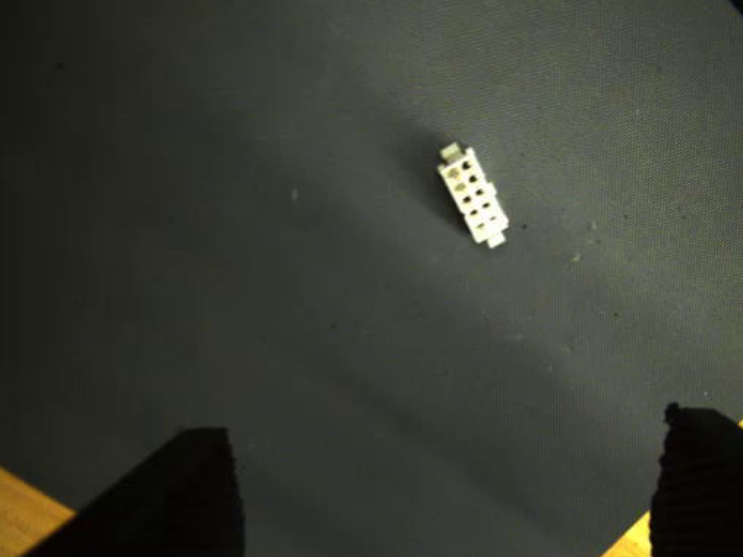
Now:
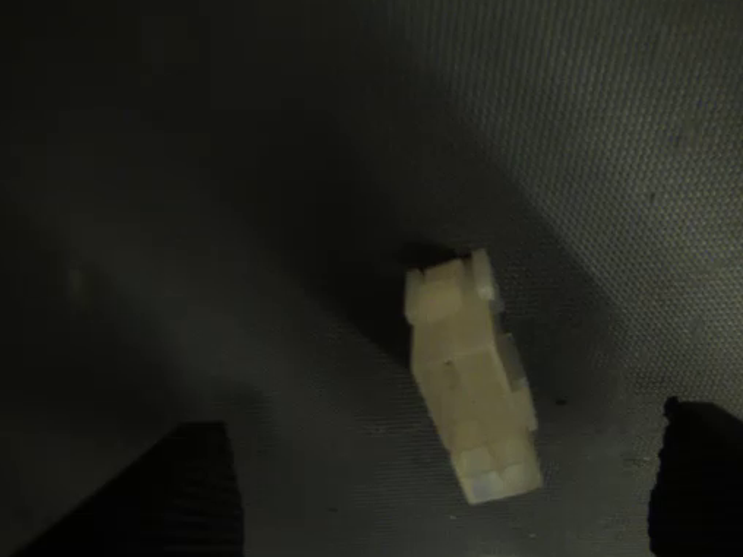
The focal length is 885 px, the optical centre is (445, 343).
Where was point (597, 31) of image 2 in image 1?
out of view
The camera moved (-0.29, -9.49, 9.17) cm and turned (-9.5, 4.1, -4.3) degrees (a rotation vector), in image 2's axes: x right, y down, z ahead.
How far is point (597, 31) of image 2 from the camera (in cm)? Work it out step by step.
In image 1: out of view, so can't triangulate
Depth ≈ 10.9 cm
